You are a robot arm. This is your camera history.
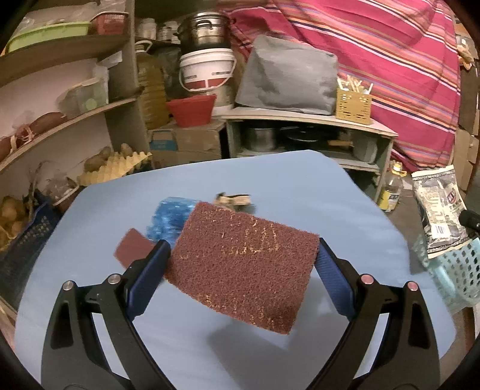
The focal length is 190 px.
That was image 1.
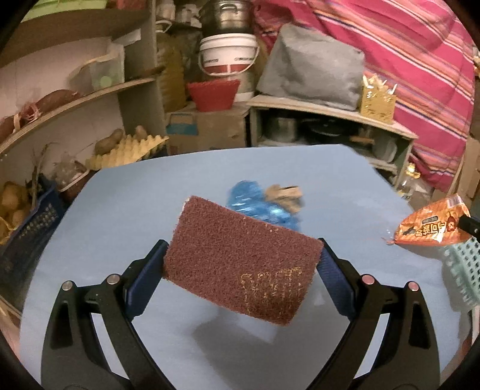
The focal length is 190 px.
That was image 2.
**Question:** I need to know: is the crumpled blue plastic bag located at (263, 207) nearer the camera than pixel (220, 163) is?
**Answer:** yes

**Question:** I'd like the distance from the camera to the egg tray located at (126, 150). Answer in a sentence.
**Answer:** The depth at the egg tray located at (126, 150) is 613 mm.

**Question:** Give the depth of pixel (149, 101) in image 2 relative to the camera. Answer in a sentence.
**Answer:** The camera is separated from pixel (149, 101) in image 2 by 626 mm.

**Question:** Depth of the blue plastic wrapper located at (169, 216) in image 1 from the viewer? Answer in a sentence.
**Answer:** Looking through the camera, the blue plastic wrapper located at (169, 216) in image 1 is about 235 mm away.

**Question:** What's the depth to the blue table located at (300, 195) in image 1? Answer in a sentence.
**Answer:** Measured from the camera, the blue table located at (300, 195) in image 1 is 328 mm away.

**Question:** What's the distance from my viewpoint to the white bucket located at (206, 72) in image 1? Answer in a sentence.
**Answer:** The depth at the white bucket located at (206, 72) in image 1 is 763 mm.

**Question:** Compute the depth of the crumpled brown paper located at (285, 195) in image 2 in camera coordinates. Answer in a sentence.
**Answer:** From the lens, the crumpled brown paper located at (285, 195) in image 2 is about 240 mm away.

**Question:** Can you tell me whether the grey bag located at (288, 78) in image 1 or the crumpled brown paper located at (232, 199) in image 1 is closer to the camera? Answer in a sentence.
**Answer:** In the depth comparison of the grey bag located at (288, 78) in image 1 and the crumpled brown paper located at (232, 199) in image 1, the closer one is the crumpled brown paper.

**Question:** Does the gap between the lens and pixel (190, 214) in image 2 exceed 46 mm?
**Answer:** yes

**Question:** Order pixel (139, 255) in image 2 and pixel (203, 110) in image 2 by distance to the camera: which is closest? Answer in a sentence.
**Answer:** Between pixel (203, 110) in image 2 and pixel (139, 255) in image 2, the nearer to the camera turns out to be pixel (139, 255) in image 2.

